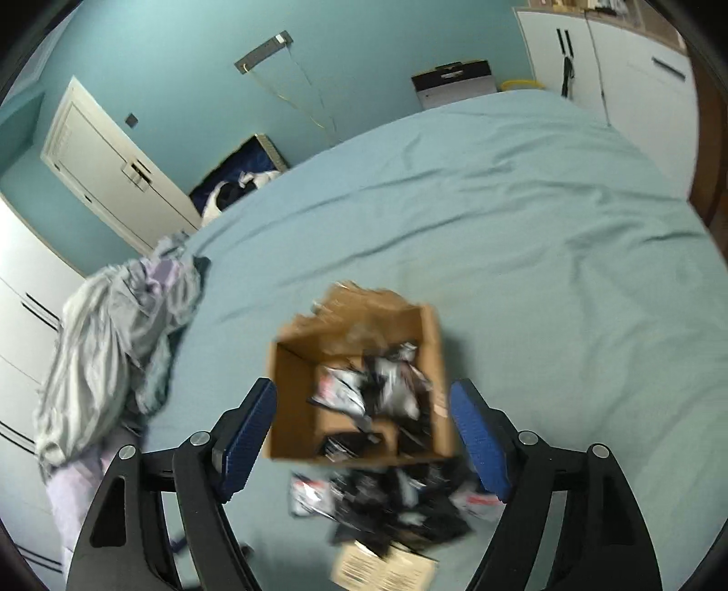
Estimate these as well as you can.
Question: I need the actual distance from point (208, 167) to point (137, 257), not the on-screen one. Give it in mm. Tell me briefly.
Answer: 1391 millimetres

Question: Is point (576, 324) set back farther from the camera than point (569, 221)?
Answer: No

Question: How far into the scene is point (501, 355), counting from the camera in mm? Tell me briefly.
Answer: 258 millimetres from the camera.

